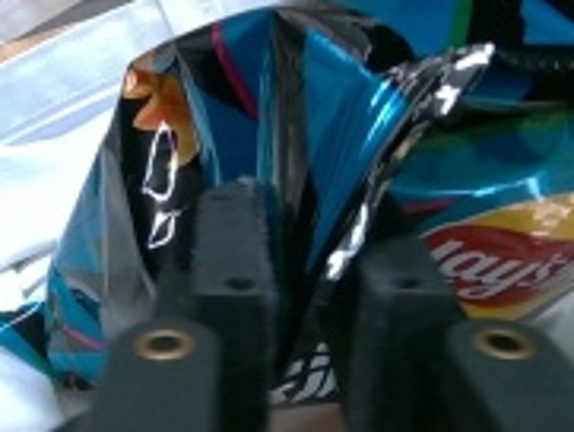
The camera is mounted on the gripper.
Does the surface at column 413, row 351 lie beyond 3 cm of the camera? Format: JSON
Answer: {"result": true}
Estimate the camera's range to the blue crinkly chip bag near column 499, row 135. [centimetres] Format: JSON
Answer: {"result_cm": 11.1}
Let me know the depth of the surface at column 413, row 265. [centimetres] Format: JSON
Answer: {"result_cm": 8.5}
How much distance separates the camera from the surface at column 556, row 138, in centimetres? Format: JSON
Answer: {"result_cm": 11.2}
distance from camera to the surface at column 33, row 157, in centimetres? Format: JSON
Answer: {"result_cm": 27.5}
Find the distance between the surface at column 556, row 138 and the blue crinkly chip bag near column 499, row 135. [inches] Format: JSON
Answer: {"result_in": 0.4}
